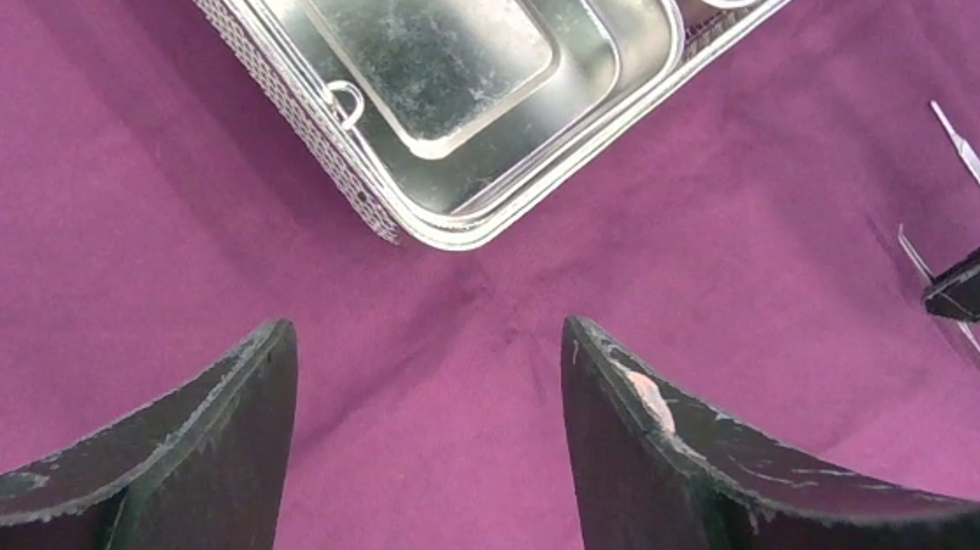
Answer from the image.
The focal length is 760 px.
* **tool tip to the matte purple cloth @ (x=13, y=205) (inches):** 9.0
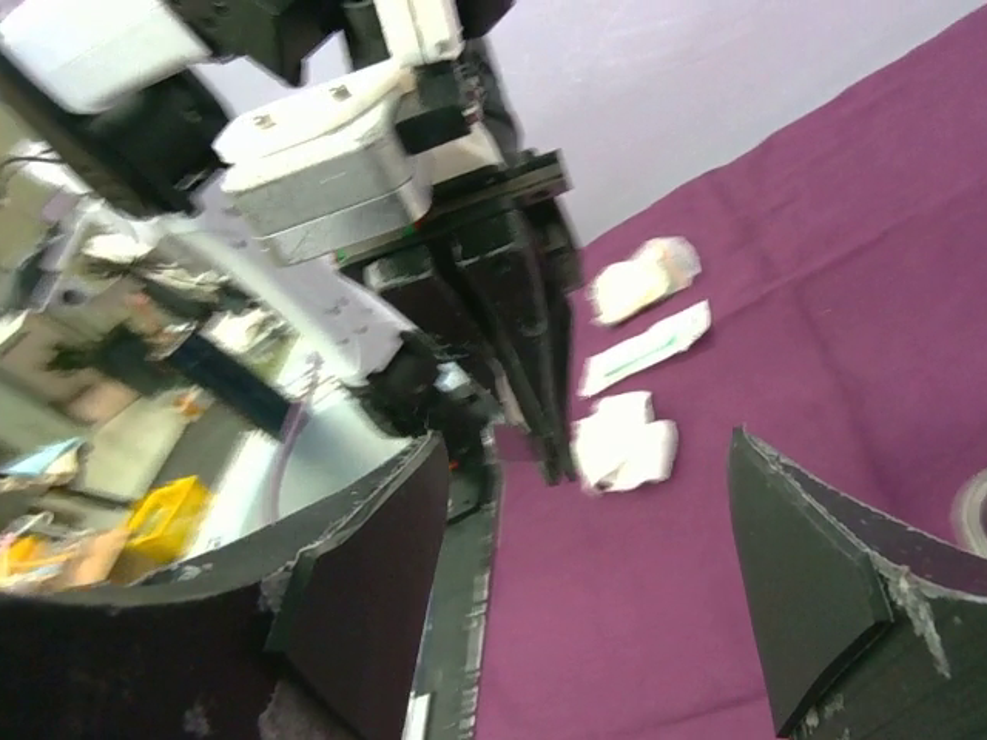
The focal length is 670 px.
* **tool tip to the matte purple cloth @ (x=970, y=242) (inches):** 16.9
